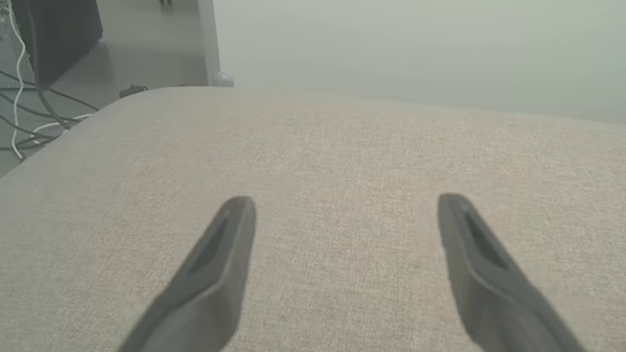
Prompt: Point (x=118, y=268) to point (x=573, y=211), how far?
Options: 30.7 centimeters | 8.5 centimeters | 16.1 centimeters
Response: 30.7 centimeters

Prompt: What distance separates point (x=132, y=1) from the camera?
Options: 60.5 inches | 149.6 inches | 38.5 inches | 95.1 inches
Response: 95.1 inches

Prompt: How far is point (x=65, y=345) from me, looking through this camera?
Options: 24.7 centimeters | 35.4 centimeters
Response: 24.7 centimeters

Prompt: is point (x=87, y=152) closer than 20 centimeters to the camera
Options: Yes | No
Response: No

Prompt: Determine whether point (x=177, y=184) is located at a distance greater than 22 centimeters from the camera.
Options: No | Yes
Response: Yes

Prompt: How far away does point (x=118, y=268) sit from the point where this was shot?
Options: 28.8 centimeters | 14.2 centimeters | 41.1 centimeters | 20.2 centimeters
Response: 28.8 centimeters

